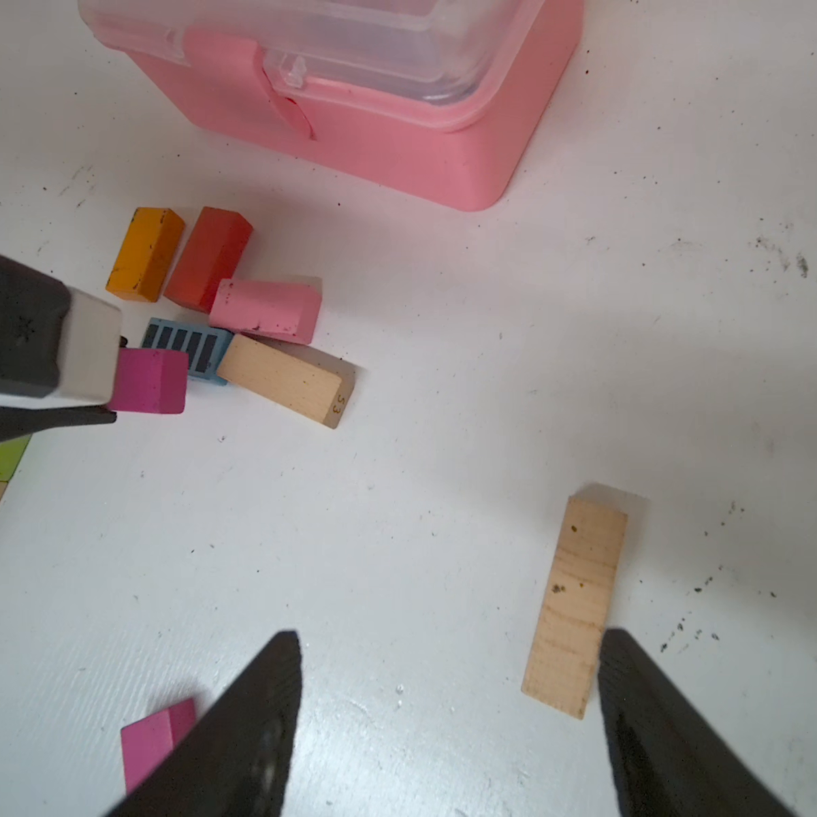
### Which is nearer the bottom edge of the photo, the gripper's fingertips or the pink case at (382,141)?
the gripper's fingertips

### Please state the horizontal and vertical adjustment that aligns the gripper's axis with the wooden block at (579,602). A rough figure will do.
right by 6 cm; down by 7 cm

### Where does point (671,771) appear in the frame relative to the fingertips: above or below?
below

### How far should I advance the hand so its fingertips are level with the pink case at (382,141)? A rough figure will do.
roughly 20 cm

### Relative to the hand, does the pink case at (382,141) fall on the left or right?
left

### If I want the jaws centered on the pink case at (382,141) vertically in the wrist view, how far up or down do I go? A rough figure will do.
up by 9 cm

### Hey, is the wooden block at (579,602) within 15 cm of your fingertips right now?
yes

